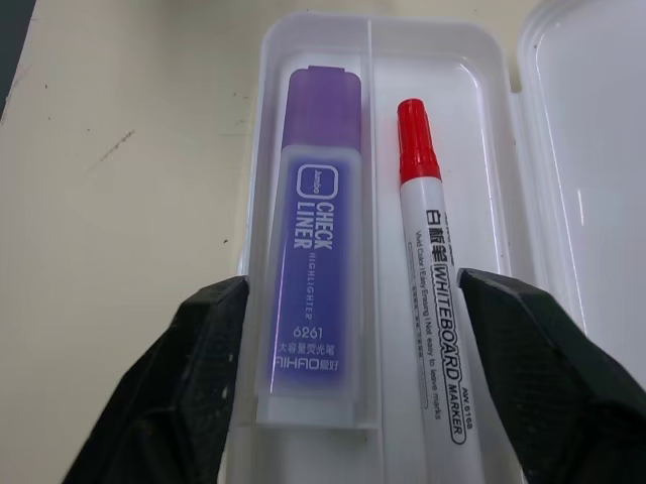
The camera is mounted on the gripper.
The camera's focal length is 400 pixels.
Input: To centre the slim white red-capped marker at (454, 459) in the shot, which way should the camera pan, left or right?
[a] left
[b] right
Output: b
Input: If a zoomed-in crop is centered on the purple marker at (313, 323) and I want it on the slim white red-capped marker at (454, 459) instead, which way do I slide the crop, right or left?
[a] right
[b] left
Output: a
